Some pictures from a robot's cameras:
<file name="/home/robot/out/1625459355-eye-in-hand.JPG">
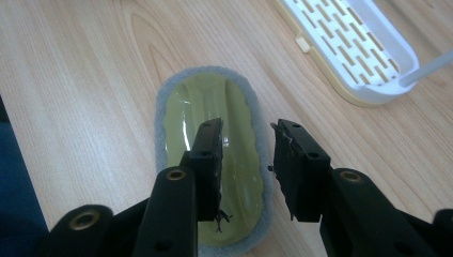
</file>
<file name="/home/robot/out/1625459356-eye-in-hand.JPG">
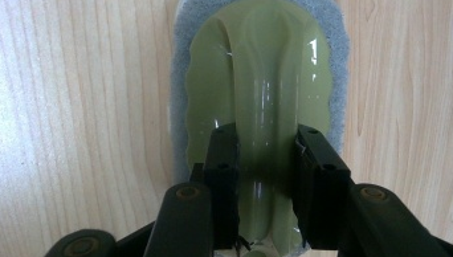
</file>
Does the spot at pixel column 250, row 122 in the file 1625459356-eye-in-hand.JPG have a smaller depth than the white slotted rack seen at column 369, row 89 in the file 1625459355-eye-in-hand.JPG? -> yep
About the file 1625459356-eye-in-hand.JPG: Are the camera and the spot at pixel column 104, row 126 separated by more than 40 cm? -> nope
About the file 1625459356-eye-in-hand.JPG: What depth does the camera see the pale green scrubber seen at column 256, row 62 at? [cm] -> approximately 9.2 cm
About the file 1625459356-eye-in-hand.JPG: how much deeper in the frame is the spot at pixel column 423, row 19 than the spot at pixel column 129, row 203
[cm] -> approximately 7.2 cm
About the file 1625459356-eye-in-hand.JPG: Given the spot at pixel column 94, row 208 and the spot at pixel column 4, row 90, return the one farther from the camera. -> the spot at pixel column 94, row 208
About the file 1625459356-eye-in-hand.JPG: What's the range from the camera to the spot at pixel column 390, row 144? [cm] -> approximately 25.7 cm
